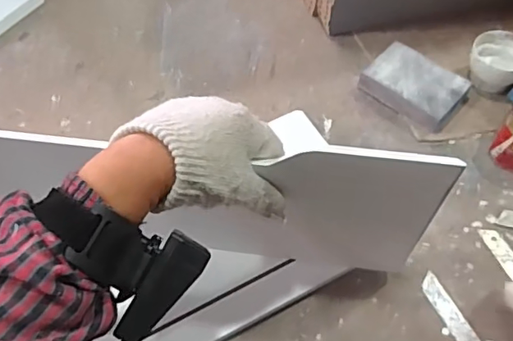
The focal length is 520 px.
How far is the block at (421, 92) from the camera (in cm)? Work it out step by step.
Opposite edges: (371, 62), (456, 109)
Physical span: about 10.9 cm
Apparent span = sqrt((456 - 371)^2 + (109 - 62)^2) = 97 px
Depth = focal length * physical span / apparent span = 520 * 10.9 / 97 = 58.4 cm
